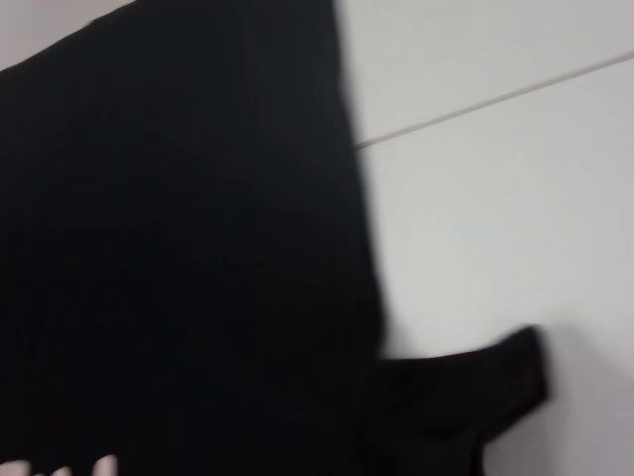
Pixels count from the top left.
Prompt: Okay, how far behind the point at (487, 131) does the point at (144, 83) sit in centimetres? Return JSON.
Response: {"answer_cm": 19.3}

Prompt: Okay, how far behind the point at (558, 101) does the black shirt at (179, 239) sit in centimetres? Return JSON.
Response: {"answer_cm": 8.9}

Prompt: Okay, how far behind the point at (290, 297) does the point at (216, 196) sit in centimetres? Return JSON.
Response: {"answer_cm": 7.2}

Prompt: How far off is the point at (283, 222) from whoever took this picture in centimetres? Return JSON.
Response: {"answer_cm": 38.7}

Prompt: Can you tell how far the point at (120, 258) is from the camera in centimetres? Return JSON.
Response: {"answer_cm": 44.4}

